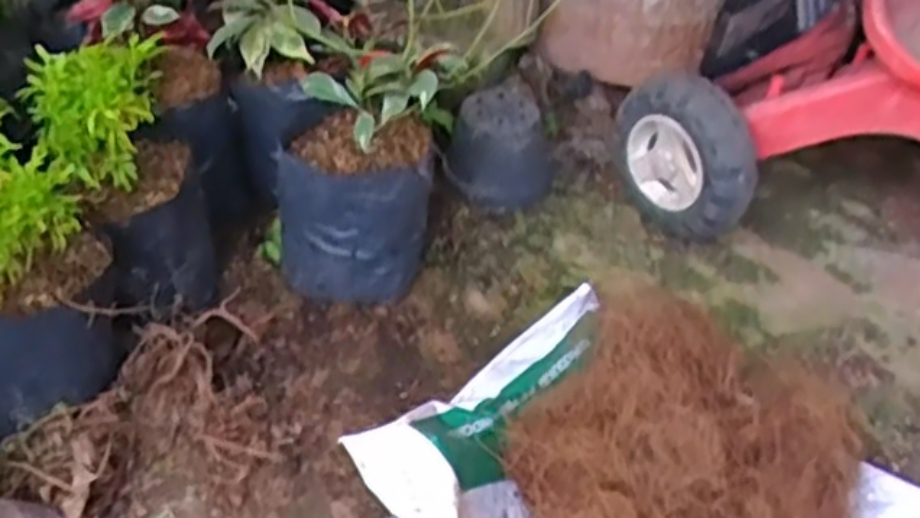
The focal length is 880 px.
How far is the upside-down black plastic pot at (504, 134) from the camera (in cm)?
106.3
